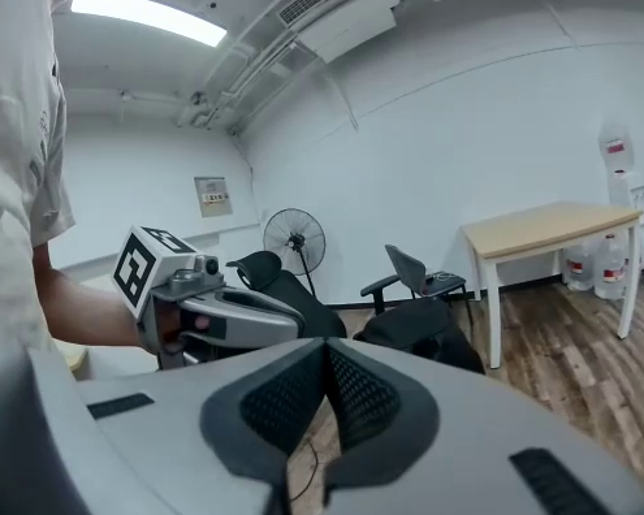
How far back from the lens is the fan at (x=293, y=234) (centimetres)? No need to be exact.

227

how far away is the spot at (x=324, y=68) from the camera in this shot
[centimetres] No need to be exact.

175

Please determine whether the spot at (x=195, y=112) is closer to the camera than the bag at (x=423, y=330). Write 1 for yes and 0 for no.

0

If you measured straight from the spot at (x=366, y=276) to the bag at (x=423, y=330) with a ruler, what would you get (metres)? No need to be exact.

1.85

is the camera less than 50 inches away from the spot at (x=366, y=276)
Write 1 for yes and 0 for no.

0

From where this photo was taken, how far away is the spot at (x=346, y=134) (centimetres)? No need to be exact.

193

